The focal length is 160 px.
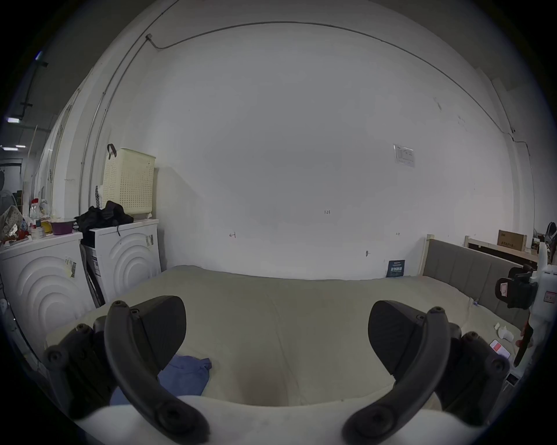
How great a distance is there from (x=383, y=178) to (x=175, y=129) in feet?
5.667

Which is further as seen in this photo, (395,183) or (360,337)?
(395,183)

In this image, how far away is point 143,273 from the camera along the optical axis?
2.813 feet

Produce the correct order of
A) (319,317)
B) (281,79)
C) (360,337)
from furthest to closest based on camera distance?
(281,79) → (319,317) → (360,337)

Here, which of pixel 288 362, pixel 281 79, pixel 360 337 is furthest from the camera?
pixel 281 79

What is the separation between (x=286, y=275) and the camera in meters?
1.141

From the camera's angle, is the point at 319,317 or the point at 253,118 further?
the point at 253,118

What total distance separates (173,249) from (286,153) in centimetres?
115.6

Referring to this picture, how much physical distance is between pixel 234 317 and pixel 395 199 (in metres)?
1.319

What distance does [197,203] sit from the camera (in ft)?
3.704

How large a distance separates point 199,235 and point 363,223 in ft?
3.982

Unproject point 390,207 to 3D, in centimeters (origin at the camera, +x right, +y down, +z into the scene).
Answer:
(85.4, -12.0, 106.9)

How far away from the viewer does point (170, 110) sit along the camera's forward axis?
105.2 cm

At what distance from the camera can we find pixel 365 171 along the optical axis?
1.053 meters

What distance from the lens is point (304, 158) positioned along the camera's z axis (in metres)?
1.063

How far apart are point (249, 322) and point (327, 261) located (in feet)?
2.356

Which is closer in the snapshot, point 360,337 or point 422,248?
point 360,337

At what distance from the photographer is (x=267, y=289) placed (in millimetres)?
924

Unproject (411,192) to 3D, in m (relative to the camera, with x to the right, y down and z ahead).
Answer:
(1.078, -0.254, 1.046)

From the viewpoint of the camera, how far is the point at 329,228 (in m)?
1.102

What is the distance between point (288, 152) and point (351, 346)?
1.130m

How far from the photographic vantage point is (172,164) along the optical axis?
3.628 feet

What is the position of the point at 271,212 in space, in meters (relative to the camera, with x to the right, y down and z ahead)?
(-0.049, -0.073, 1.110)
